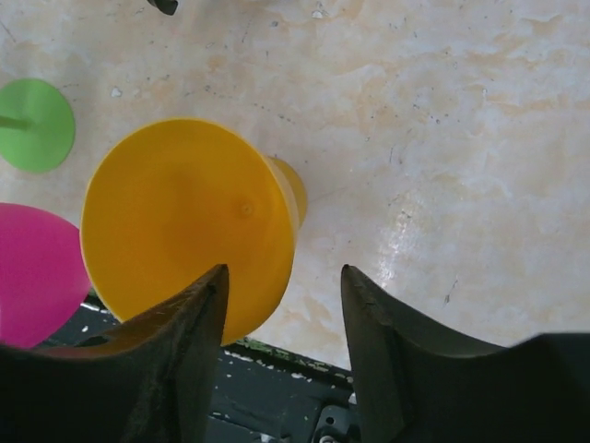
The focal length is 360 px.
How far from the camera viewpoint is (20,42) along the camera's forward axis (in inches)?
11.44

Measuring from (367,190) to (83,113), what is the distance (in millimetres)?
240

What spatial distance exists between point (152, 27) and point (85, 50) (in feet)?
0.194

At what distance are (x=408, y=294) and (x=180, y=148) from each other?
0.722 ft

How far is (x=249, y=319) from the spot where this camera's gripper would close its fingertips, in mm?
23

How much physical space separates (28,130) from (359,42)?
10.95 inches

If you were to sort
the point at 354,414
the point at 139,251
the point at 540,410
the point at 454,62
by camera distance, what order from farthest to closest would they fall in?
the point at 354,414
the point at 454,62
the point at 139,251
the point at 540,410

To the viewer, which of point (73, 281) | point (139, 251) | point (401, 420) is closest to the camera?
point (401, 420)

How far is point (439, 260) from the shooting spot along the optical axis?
0.948 ft

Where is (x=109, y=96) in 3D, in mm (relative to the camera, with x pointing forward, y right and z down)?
(291, -151, -104)

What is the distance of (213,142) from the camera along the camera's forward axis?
0.490 feet

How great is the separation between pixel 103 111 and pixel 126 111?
0.020 metres

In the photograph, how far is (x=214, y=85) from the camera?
28.4 centimetres

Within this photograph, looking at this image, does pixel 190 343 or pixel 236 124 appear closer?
pixel 190 343

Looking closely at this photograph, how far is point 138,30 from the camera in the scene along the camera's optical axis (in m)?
0.283

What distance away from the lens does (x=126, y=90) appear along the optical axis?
0.289 m

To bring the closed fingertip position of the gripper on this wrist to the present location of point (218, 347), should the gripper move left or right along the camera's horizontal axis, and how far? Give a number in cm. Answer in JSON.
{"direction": "left", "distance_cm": 2.4}

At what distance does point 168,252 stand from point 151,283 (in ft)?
0.065

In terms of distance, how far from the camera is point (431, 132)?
0.907 feet

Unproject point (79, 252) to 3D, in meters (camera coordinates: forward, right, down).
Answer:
(0.198, -0.119, 0.015)

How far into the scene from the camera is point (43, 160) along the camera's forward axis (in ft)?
0.984

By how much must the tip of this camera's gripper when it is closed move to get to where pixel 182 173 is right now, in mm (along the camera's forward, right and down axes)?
(18, -49, -44)

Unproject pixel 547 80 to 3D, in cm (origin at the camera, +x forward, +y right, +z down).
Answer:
(26.6, 18.8, -10.7)

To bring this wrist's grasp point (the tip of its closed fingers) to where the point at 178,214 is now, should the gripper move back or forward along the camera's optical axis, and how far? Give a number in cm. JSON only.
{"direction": "forward", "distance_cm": 2.9}

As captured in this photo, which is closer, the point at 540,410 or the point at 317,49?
the point at 540,410

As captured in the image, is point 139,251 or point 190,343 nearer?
point 190,343

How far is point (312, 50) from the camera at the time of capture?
275 mm
